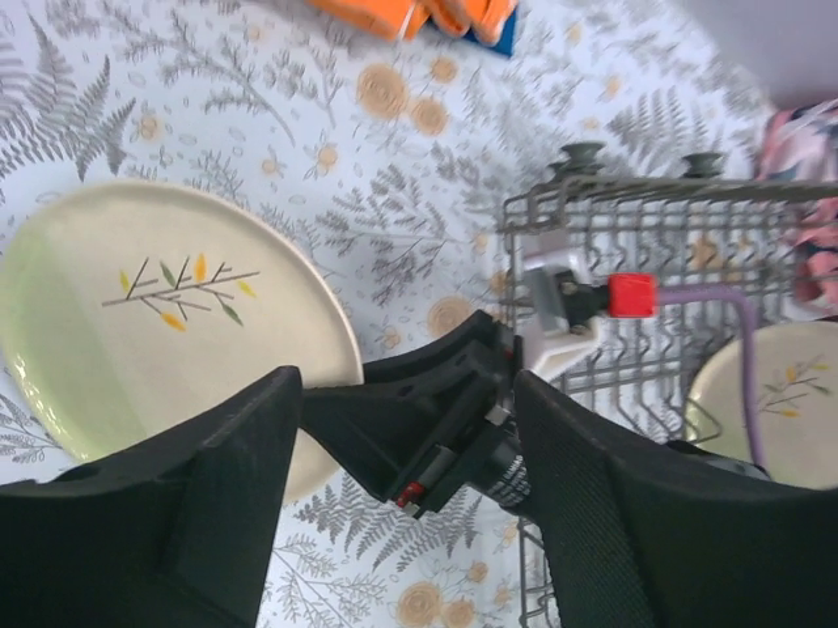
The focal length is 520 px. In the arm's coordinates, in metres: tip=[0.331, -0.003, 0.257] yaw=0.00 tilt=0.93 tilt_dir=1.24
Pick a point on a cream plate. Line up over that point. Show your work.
Cream plate: pixel (152, 300)
Where the gripper would land: (305, 347)
Error right in the image ≈ -0.077 m
Error up in the image ≈ 0.026 m
Image right, in the arm's axes = (cos(yaw), sin(yaw)) = (cos(0.00), sin(0.00)) = (1.000, 0.000)
Image up, in the arm's axes = (-sin(yaw), cos(yaw)) = (0.000, 1.000)
Move = error right * image right + error up * image up = -0.077 * (1.000, 0.000) + 0.026 * (0.000, 1.000) = (-0.077, 0.026) m
Target = tip + move = (0.331, -0.003) + (-0.077, 0.026) = (0.254, 0.023) m
Distance to move = sqrt((-0.077)^2 + 0.026^2) = 0.081 m
Lined up before moving (within 0.02 m)? 0.081 >= 0.02, so no
